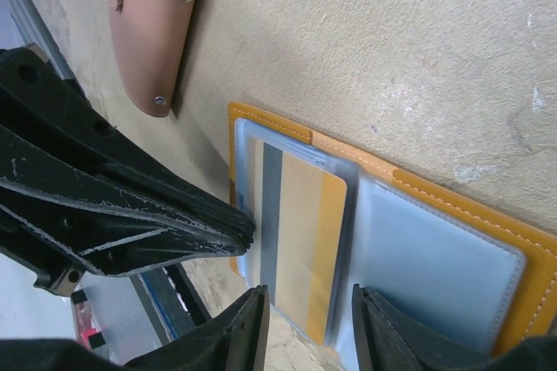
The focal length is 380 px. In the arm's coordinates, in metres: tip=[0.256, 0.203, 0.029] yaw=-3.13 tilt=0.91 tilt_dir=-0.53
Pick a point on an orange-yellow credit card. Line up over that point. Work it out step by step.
Orange-yellow credit card: at (302, 243)
Spot straight below the gripper: (338, 290)
Offset right in the picture ≈ -0.021 m
Offset up in the picture ≈ 0.016 m
Picture right, in the arm's axes = (cos(yaw), sin(yaw)) = (cos(-3.13), sin(-3.13)) = (-1.000, -0.012)
Picture up, in the arm's axes = (-sin(yaw), cos(yaw)) = (0.012, -1.000)
Move = offset right · picture right + offset up · picture up = -0.021 · (-1.000, -0.012) + 0.016 · (0.012, -1.000) = (0.021, -0.016) m
Goal = tip + move = (0.256, 0.203) + (0.021, -0.016) = (0.277, 0.187) m
Length of the move = √(0.021² + (-0.016)²) = 0.026 m
Already lined up (within 0.02 m)? 0.026 ≥ 0.02, so no
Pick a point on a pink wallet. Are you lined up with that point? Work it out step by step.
Pink wallet: at (150, 52)
Spot straight below the gripper: (338, 290)
Offset right in the picture ≈ -0.136 m
Offset up in the picture ≈ 0.101 m
Picture right, in the arm's axes = (cos(yaw), sin(yaw)) = (cos(-3.13), sin(-3.13)) = (-1.000, -0.012)
Picture up, in the arm's axes = (-sin(yaw), cos(yaw)) = (0.012, -1.000)
Move = offset right · picture right + offset up · picture up = -0.136 · (-1.000, -0.012) + 0.101 · (0.012, -1.000) = (0.137, -0.099) m
Goal = tip + move = (0.256, 0.203) + (0.137, -0.099) = (0.393, 0.104) m
Length of the move = √(0.137² + (-0.099)²) = 0.169 m
Lined up (within 0.02 m)? 0.169 ≥ 0.02, so no
